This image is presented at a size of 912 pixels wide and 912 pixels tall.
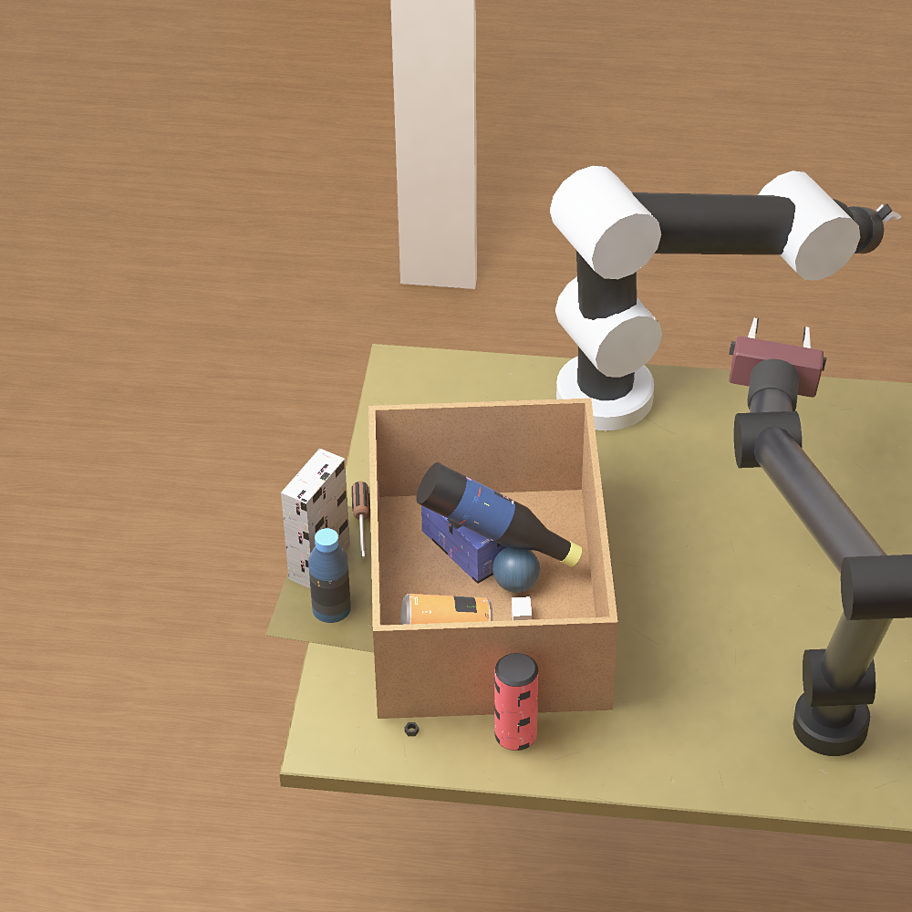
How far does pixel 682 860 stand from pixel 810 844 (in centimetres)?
20.8

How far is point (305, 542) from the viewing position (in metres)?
3.048

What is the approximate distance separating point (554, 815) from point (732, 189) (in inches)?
66.05

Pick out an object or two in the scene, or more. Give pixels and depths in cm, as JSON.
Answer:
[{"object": "box", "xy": [314, 510], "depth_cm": 302.0}, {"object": "bottle", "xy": [491, 514], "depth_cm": 301.3}]

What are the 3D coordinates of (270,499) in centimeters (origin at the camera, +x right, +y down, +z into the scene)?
(-34.1, 8.0, 426.6)

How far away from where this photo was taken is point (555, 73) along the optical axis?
5204 mm

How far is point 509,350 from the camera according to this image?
14.924 ft

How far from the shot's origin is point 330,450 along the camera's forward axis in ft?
14.287

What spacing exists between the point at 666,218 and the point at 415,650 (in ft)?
2.295

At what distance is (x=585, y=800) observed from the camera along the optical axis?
9.383 ft

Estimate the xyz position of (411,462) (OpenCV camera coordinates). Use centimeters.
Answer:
(-6.1, 0.9, 318.4)

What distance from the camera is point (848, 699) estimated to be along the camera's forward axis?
2.839 meters

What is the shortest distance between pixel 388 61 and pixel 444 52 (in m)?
0.983

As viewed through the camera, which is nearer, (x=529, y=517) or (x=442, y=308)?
(x=529, y=517)

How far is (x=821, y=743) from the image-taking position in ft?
9.472

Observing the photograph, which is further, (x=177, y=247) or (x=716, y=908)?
(x=177, y=247)

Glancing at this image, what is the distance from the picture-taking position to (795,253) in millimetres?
3183

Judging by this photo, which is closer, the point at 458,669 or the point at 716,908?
the point at 458,669
